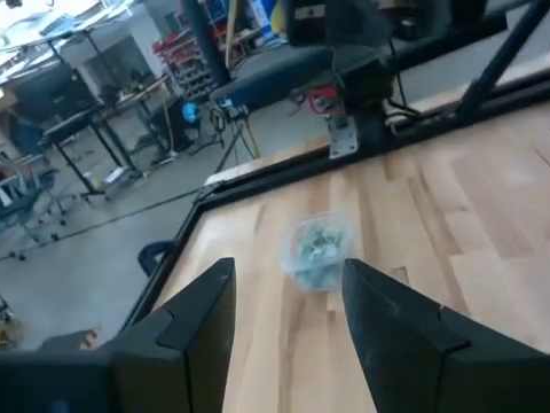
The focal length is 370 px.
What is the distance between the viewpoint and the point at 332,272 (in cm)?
41.2

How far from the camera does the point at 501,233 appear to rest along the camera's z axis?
383mm

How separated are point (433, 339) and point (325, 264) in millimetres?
346

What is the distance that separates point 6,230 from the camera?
3.639 meters

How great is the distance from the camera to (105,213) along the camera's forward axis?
12.276 feet

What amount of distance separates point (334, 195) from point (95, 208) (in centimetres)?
386.9

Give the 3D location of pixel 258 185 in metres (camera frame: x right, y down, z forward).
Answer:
(-0.031, -0.039, 0.678)

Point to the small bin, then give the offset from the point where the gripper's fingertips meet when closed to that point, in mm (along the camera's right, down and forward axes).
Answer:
[316, 249], offset (41, 27, 302)

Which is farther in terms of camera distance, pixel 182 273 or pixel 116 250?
pixel 116 250

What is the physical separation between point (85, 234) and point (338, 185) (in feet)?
11.457

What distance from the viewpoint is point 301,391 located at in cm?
32.8

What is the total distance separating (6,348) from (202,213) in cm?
243.1

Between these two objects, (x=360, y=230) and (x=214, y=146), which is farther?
(x=214, y=146)

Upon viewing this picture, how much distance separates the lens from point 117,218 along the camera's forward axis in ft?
11.498

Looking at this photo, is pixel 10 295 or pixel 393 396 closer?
pixel 393 396

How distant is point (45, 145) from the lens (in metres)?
3.724

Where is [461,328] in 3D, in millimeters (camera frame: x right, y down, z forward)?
(33, 22, 67)

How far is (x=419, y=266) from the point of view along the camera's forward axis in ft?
1.282
